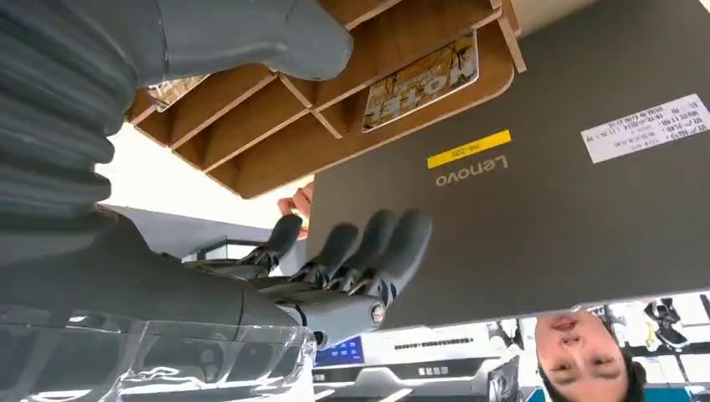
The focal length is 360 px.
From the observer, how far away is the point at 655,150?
0.723 ft

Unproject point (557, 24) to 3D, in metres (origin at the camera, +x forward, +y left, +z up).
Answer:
(0.296, -0.167, 0.148)

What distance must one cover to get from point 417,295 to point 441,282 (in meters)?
0.021

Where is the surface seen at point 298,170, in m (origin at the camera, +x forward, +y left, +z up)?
(0.222, 0.035, 0.020)

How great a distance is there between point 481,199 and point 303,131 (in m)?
0.144

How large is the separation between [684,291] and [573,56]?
185 mm

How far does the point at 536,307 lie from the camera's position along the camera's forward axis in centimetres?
22.0

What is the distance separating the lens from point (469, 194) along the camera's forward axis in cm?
28.4

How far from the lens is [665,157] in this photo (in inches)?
8.51

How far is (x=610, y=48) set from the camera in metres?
0.263

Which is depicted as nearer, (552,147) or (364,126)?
(364,126)

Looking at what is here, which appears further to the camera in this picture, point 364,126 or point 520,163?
point 520,163

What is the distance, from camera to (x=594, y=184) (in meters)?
0.233

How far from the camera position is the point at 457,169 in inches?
11.85

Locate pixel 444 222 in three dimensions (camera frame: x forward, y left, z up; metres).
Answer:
(0.286, -0.070, -0.015)

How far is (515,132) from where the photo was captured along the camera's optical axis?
0.283 meters

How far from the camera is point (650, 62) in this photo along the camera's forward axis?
0.243m

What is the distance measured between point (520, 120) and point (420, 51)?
16.5 centimetres

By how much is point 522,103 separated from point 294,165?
0.631 ft

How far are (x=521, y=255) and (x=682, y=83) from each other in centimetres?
14.8
